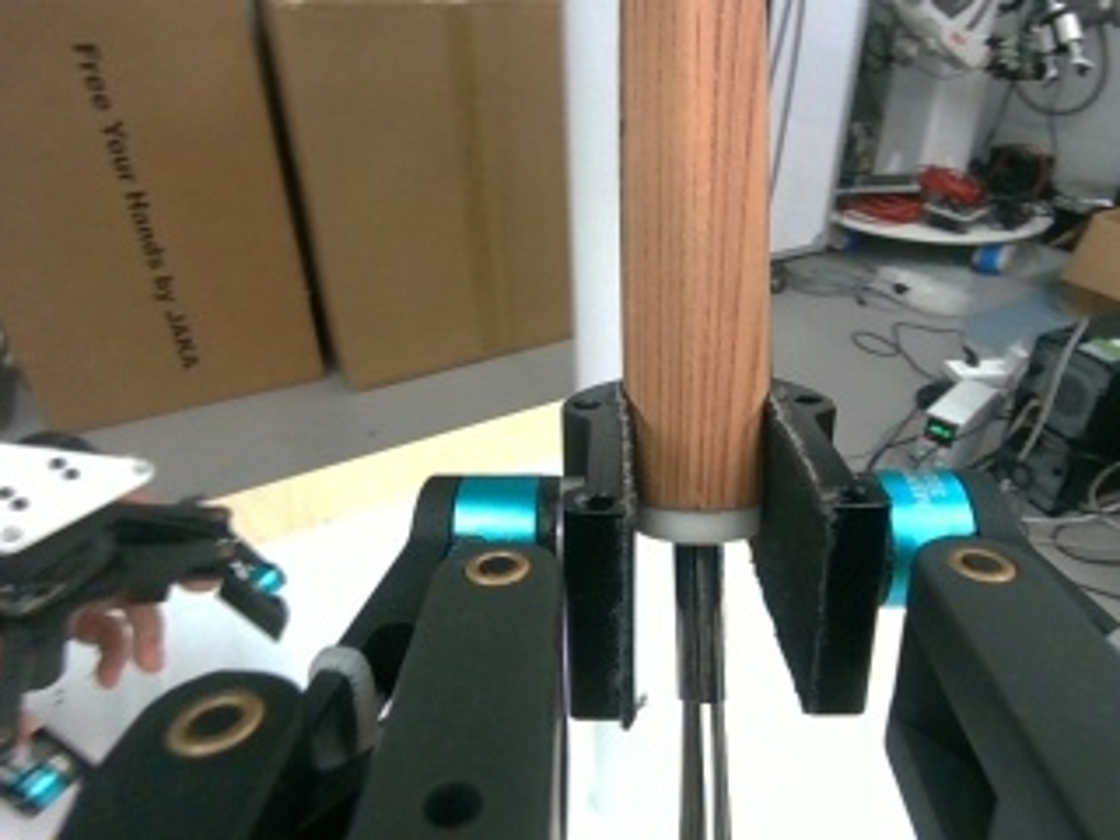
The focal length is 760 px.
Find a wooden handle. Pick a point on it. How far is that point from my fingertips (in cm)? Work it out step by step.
Where the fingertips would meet: pixel (672, 463), depth ≈ 11.2 cm
Wooden handle: pixel (698, 288), depth ≈ 9.1 cm
Ahead = object depth - fingertip depth = 9.1 - 11.2 = -2.1 cm
Right of the fingertips ≈ 0.2 cm
Down from the fingertips ≈ -2.2 cm
Distance = √(ahead² + right² + down²) = √((-2.1)² + 0.2² + (-2.2)²) = 3.0 cm
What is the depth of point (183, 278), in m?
1.65
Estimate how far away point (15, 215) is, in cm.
145.5
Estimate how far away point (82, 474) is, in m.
0.31
